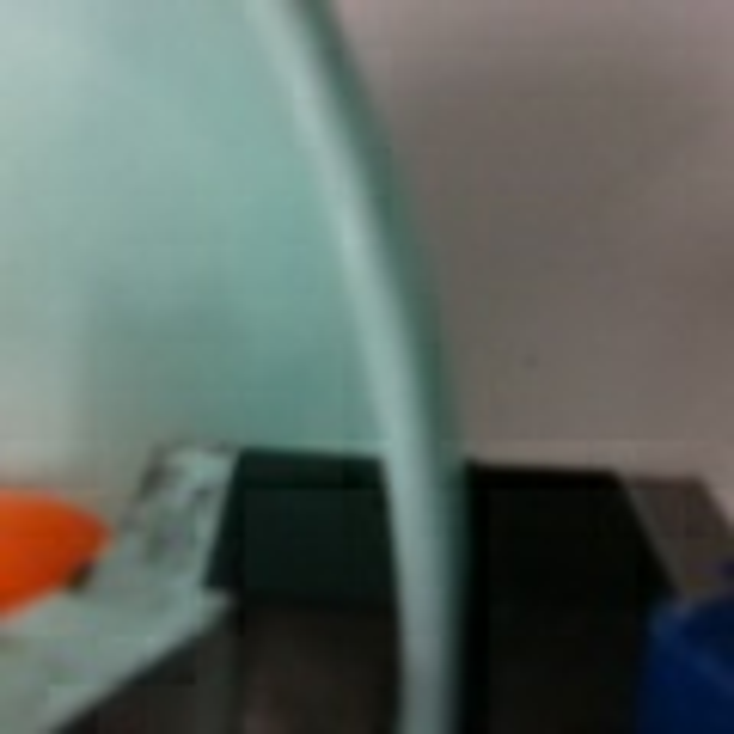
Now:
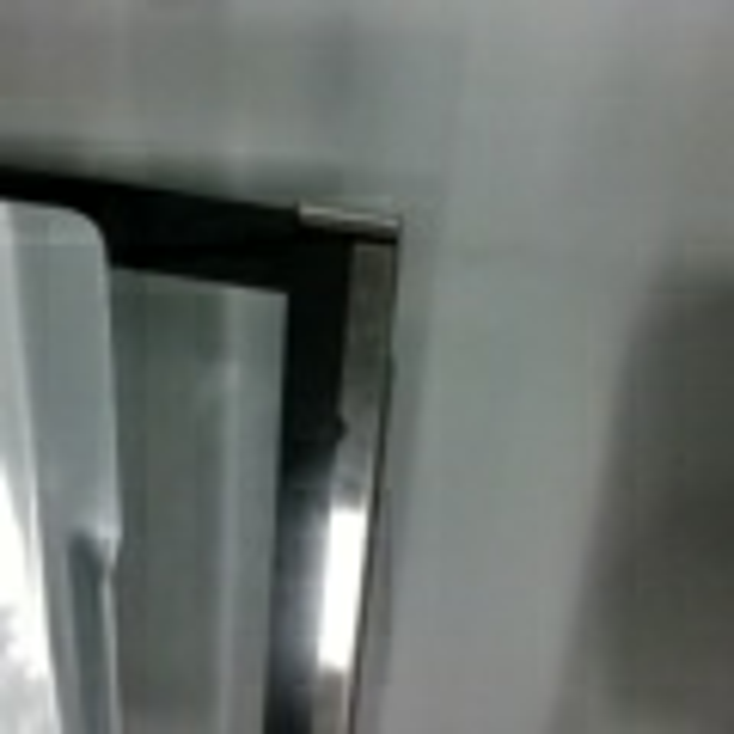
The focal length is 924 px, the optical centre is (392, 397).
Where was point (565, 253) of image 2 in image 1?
out of view
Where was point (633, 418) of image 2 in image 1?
out of view
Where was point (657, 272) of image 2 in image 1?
out of view
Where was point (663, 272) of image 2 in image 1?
out of view
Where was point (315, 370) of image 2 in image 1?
out of view
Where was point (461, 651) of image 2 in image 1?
out of view
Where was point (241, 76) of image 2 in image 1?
out of view
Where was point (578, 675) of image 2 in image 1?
out of view
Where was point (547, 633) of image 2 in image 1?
out of view
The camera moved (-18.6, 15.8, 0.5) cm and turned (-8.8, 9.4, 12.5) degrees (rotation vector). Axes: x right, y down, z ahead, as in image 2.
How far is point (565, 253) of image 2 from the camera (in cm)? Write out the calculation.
Same point in image 1: out of view, so can't triangulate
Depth ≈ 29.5 cm
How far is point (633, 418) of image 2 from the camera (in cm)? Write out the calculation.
Same point in image 1: out of view, so can't triangulate
Depth ≈ 31.9 cm
